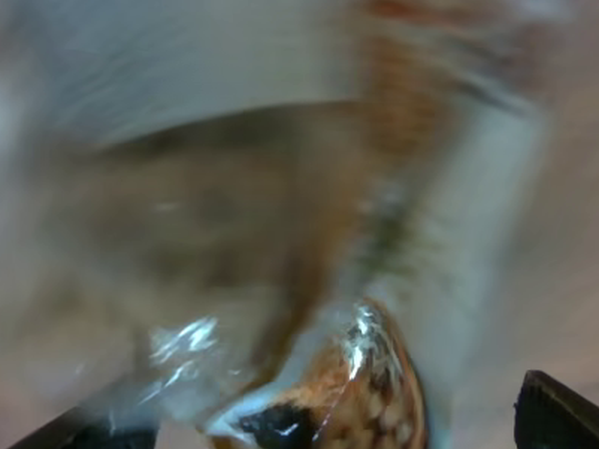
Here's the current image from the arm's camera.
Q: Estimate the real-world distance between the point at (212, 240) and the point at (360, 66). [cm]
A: That's roughly 4.9 cm.
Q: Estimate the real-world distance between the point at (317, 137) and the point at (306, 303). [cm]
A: That's roughly 4.2 cm.
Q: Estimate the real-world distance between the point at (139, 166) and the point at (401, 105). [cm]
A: That's roughly 5.4 cm.
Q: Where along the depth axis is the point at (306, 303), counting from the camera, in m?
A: Roughly 0.117 m from the viewpoint.
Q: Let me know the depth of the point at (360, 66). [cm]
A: Maybe 8.9 cm.
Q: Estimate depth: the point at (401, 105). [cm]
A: Close to 9.2 cm.
